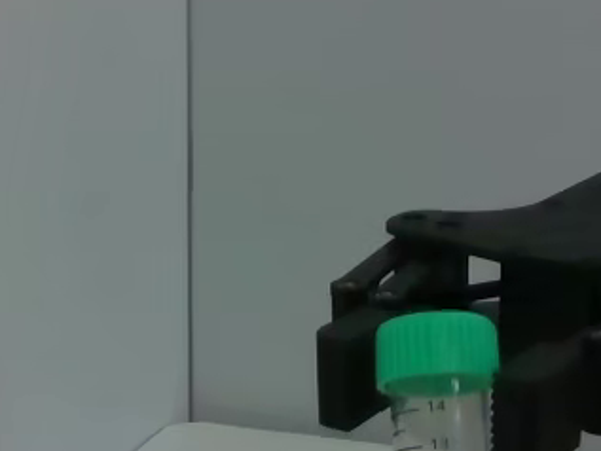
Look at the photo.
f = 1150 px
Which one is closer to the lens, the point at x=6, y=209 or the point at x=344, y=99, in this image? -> The point at x=6, y=209
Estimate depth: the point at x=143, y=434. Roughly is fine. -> 79 cm
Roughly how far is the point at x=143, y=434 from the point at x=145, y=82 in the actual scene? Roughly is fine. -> 24 cm
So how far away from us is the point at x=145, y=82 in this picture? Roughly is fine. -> 74 cm
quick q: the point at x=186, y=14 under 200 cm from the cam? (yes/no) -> Yes
